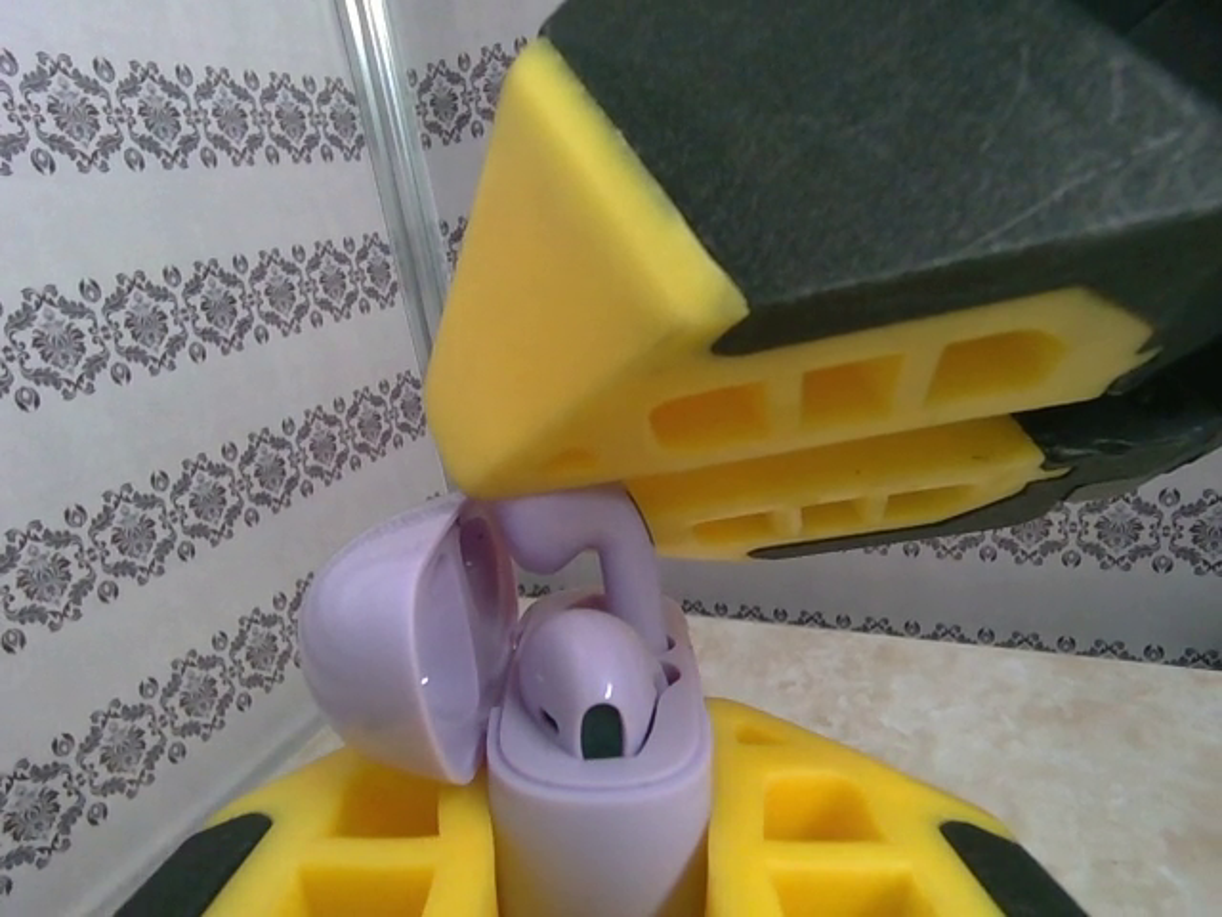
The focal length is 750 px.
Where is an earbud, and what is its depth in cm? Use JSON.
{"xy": [592, 682], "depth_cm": 6.2}
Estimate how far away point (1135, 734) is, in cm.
47.0
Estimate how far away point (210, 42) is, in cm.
55.7
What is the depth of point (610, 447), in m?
0.067
